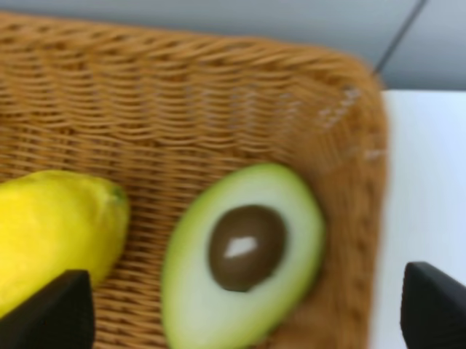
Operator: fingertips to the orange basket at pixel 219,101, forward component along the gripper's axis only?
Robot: About 13 cm
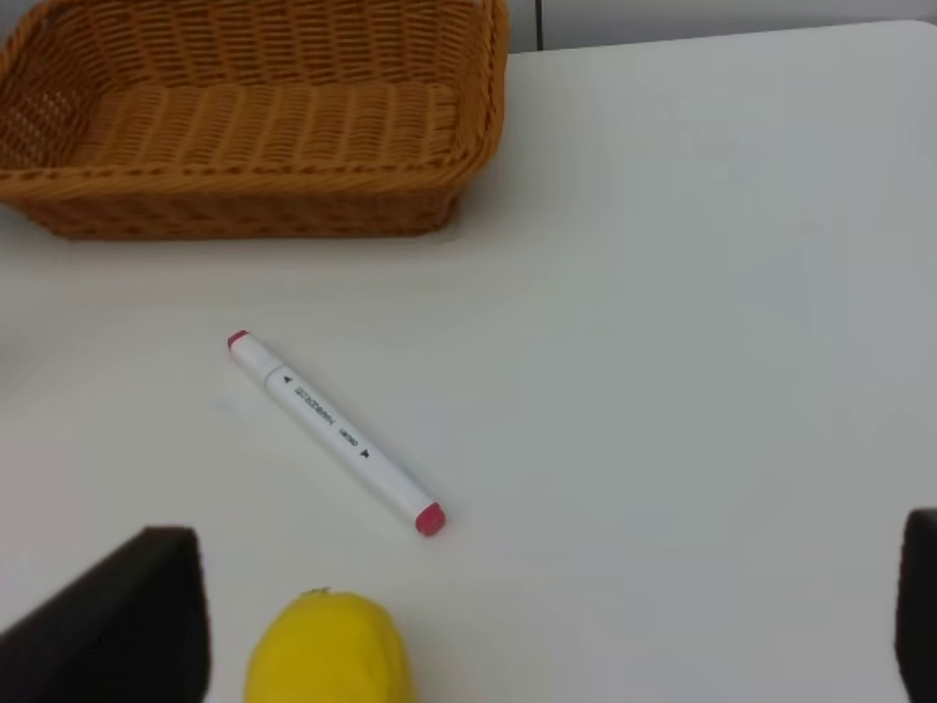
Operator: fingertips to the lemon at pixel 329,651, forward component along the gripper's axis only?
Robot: About 17 cm
